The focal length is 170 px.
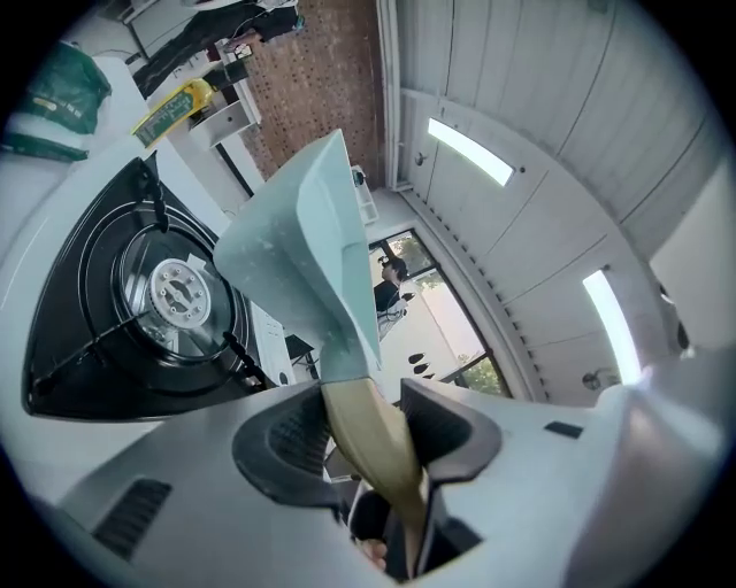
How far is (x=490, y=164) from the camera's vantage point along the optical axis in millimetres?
1197

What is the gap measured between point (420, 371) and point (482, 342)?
1.132 metres

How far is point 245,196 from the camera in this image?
7.633 feet

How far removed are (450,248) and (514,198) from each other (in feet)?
4.453

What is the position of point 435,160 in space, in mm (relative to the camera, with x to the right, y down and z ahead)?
(1084, -2129, 2244)

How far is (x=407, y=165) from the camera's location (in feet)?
9.848

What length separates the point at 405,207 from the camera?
130.34 inches

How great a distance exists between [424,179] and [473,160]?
159.0cm

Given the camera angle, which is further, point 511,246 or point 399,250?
point 399,250

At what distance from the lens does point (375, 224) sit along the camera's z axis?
3203 mm

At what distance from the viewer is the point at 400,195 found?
11.228 feet

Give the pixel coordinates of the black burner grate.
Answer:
(151,299)

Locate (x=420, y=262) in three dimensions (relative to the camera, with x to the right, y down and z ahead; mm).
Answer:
(1004, -601, 3150)

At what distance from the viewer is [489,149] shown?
3.702 ft

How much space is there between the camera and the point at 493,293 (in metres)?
2.350

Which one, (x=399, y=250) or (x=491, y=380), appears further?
(x=399, y=250)

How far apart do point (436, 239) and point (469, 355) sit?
2065 millimetres

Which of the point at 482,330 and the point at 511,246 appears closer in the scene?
the point at 511,246
